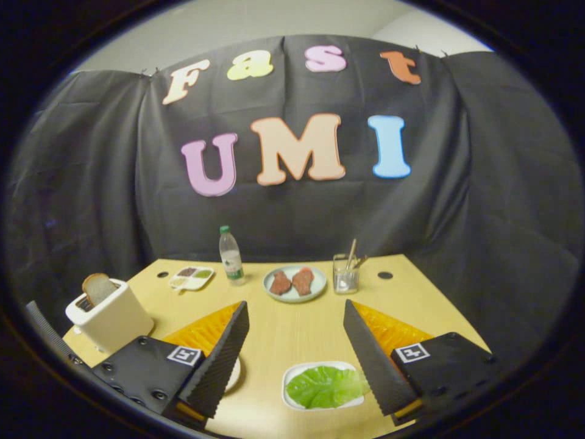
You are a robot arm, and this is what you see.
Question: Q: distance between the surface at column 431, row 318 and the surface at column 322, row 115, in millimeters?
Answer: About 906 mm

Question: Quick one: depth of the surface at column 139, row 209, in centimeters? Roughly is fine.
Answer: About 83 cm

